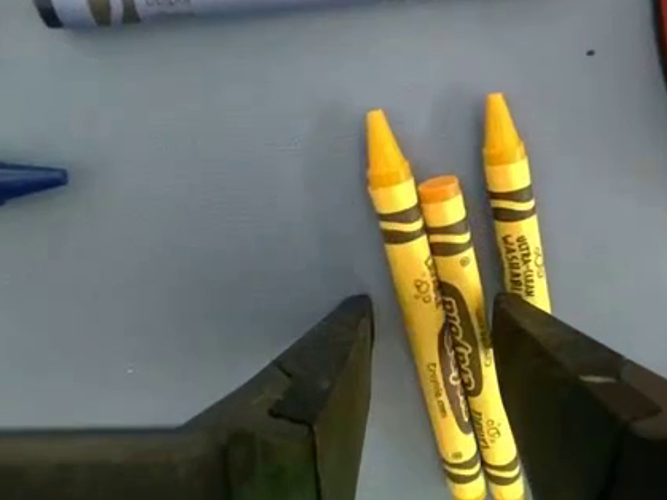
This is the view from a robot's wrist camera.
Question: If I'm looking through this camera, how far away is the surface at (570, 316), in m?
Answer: approx. 0.115 m

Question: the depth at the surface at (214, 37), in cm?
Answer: approx. 8.7 cm

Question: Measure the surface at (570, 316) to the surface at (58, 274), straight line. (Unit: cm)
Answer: approx. 10.5 cm

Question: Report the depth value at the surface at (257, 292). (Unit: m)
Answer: approx. 0.102 m

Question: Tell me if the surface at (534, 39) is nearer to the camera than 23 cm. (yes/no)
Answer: yes

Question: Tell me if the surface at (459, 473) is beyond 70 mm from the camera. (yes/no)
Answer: yes

